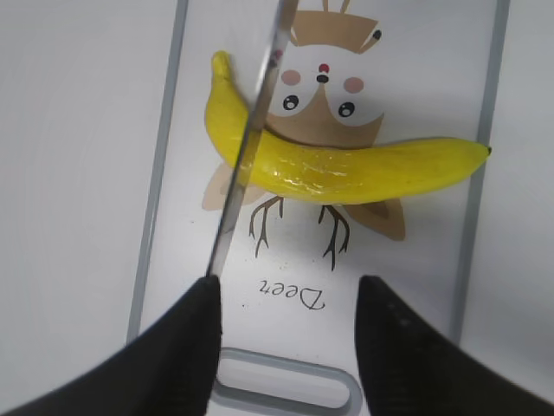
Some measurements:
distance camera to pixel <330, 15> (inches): 11.4
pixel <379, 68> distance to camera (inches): 11.3
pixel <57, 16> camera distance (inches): 12.3
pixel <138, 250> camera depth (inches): 12.1
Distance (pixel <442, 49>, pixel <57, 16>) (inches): 10.8
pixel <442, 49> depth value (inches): 11.2
